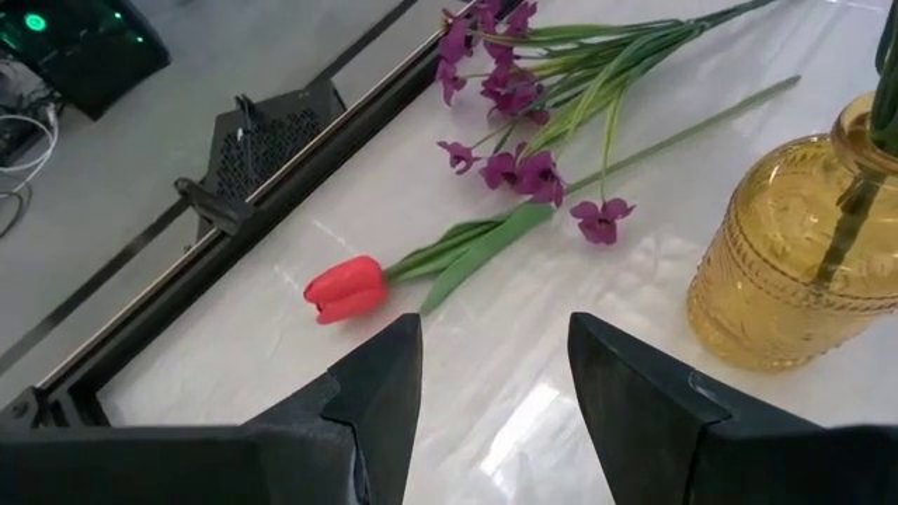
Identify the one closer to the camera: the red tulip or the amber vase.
amber vase
